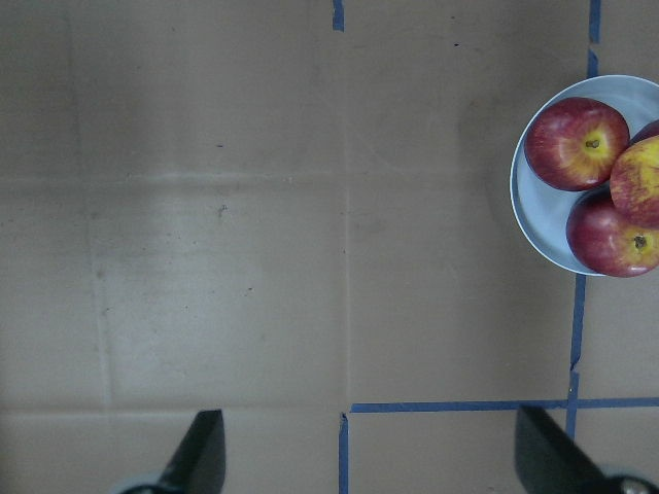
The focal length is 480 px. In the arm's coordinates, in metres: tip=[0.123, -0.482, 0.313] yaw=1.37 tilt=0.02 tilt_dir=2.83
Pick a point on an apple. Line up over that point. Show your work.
Apple: pixel (578, 136)
Spot straight below the gripper: (345, 278)
Error right in the picture ≈ 0.190 m
Error up in the picture ≈ 0.123 m
Picture right, in the arm's axes = (cos(yaw), sin(yaw)) = (cos(1.37), sin(1.37)) = (0.199, 0.980)
Picture up, in the arm's axes = (-sin(yaw), cos(yaw)) = (-0.980, 0.199)
Move = error right × picture right + error up × picture up = 0.190 × (0.199, 0.980) + 0.123 × (-0.980, 0.199) = (-0.083, 0.211) m
Goal = tip + move = (0.123, -0.482) + (-0.083, 0.211) = (0.040, -0.271) m
Distance to move = √((-0.083)² + 0.211²) = 0.227 m
Lined up before moving (within 0.02 m)? 0.227 ≥ 0.02, so no
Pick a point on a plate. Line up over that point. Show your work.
Plate: pixel (541, 206)
Spot straight below the gripper: (345, 278)
Error right in the picture ≈ 0.191 m
Error up in the picture ≈ 0.068 m
Picture right, in the arm's axes = (cos(yaw), sin(yaw)) = (cos(1.37), sin(1.37)) = (0.199, 0.980)
Picture up, in the arm's axes = (-sin(yaw), cos(yaw)) = (-0.980, 0.199)
Move = error right × picture right + error up × picture up = 0.191 × (0.199, 0.980) + 0.068 × (-0.980, 0.199) = (-0.029, 0.201) m
Goal = tip + move = (0.123, -0.482) + (-0.029, 0.201) = (0.094, -0.281) m
Distance to move = √((-0.029)² + 0.201²) = 0.203 m
Lined up before moving (within 0.02 m)? 0.203 ≥ 0.02, so no
